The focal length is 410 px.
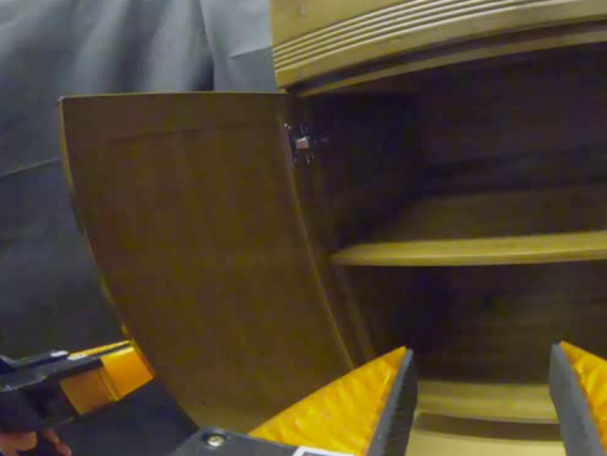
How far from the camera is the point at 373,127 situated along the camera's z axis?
620 millimetres

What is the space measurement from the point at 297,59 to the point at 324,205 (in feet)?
0.70

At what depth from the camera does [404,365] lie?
13.1cm

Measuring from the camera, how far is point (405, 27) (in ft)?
1.08

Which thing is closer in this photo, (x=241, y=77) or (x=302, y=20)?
(x=302, y=20)

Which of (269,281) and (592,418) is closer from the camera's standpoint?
(592,418)

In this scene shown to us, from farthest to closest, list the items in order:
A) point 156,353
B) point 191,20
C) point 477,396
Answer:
point 191,20 > point 477,396 > point 156,353

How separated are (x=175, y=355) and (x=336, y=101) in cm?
42.0

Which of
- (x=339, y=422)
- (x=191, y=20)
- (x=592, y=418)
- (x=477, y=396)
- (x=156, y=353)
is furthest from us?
(x=191, y=20)

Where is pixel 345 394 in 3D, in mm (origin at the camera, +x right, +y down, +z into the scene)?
(8, 59, 116)

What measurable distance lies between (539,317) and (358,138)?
0.51m

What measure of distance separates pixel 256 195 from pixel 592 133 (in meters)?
0.56

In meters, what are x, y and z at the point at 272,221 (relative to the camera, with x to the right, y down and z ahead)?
(-0.036, -0.008, 0.461)

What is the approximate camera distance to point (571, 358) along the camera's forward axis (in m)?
0.11

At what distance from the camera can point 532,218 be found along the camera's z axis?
0.44 m

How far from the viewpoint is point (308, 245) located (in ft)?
1.64

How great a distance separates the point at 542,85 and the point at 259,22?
683 millimetres

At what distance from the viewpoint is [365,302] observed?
0.59m

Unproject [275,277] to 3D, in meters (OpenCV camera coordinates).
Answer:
(-0.035, 0.064, 0.460)

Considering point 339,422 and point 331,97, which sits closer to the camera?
point 339,422

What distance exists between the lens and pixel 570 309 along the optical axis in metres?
0.62

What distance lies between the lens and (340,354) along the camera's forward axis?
538mm

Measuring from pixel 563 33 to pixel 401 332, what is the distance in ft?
1.92
